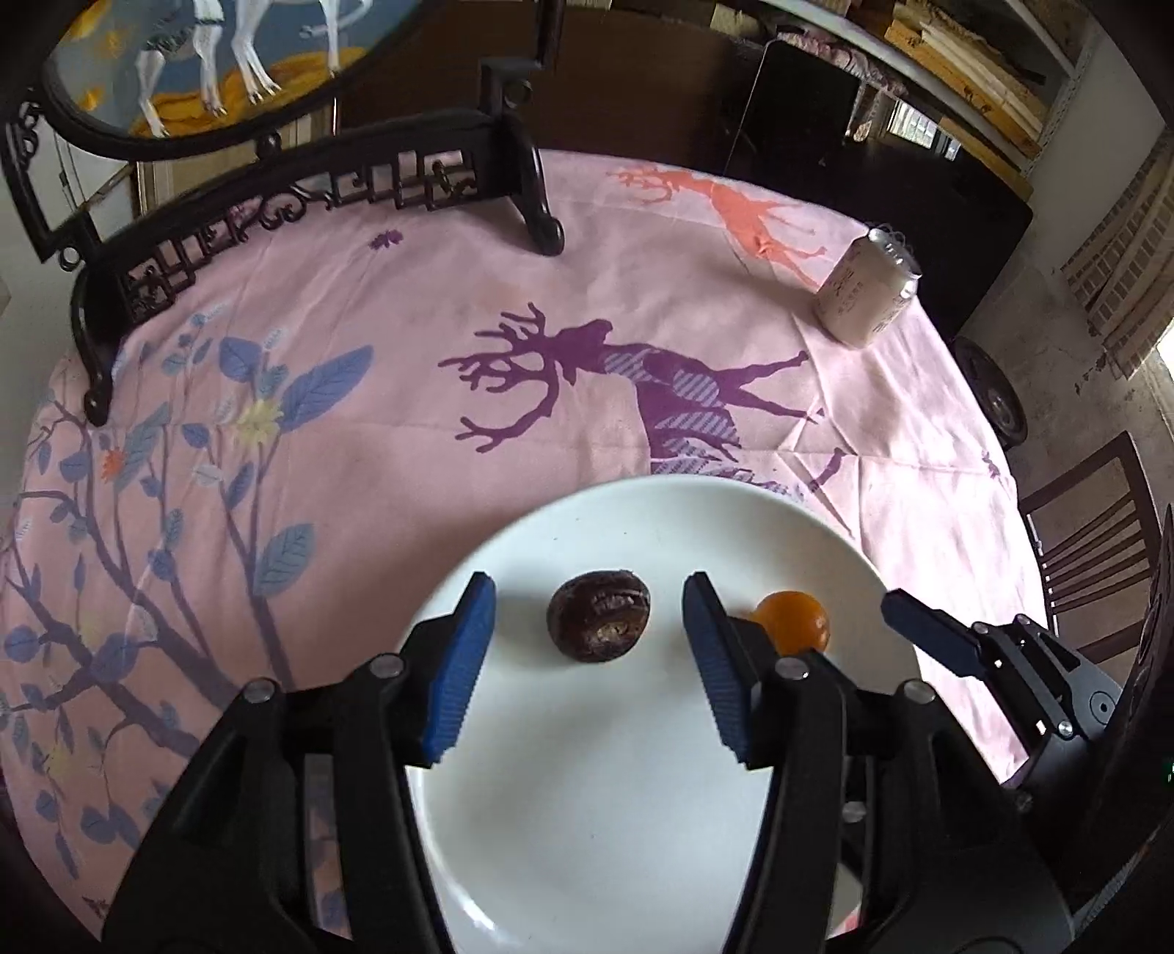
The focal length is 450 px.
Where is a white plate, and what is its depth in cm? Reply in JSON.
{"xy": [588, 816], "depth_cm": 14.5}
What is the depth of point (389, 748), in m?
0.057
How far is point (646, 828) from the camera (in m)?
0.144
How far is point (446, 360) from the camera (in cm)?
23.7
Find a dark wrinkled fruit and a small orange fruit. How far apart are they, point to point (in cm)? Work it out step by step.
Dark wrinkled fruit: pixel (596, 614), depth ≈ 16.0 cm
Small orange fruit: pixel (792, 617), depth ≈ 17.1 cm
Difference across the image ≈ 8.5 cm
Depth difference = 17.1 - 16.0 = 1.1 cm
Distance = √(difference across the image² + depth difference²) = √(8.5² + 1.1²) = 8.6 cm
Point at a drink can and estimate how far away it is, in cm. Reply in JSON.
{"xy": [874, 279], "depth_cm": 26.6}
